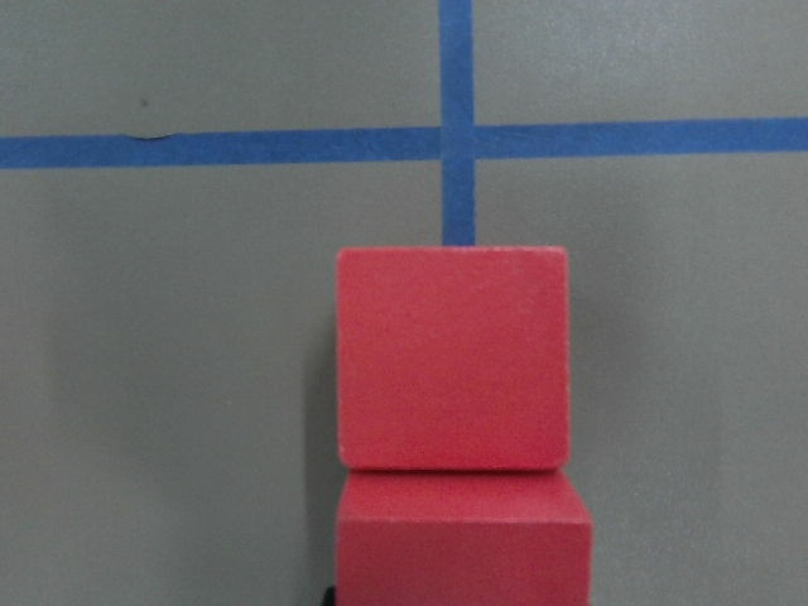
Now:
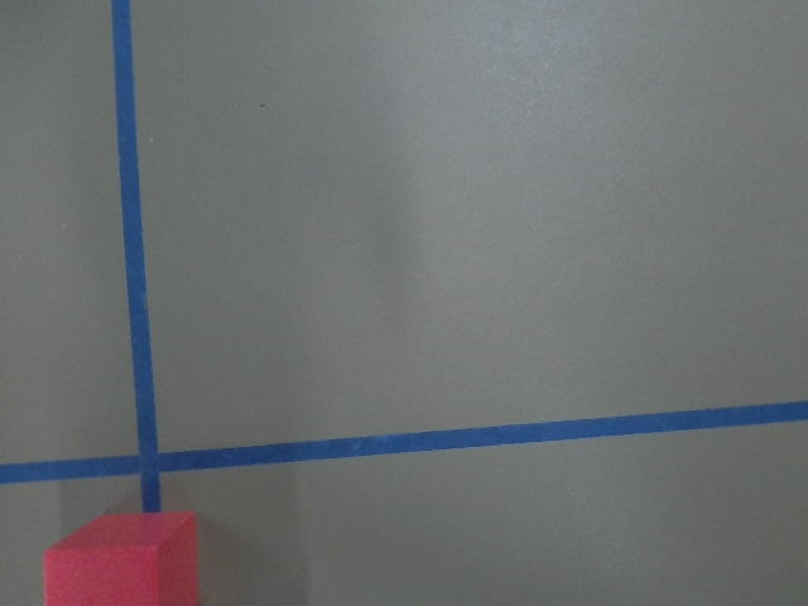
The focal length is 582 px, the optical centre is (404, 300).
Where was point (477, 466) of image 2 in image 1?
out of view
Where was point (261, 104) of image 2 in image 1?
out of view
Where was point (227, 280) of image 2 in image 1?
out of view
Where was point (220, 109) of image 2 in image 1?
out of view
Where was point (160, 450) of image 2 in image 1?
[478, 121]
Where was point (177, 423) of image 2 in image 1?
[506, 79]
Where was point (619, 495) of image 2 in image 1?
out of view
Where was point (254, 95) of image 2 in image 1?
out of view
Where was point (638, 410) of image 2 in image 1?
out of view
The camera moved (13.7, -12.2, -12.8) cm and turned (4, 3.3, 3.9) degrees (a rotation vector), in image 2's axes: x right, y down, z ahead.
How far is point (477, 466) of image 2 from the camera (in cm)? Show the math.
Same point in image 1: out of view, so can't triangulate
Depth ~ 30.7 cm
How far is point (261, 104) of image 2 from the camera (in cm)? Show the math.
Same point in image 1: out of view, so can't triangulate
Depth ~ 31.8 cm
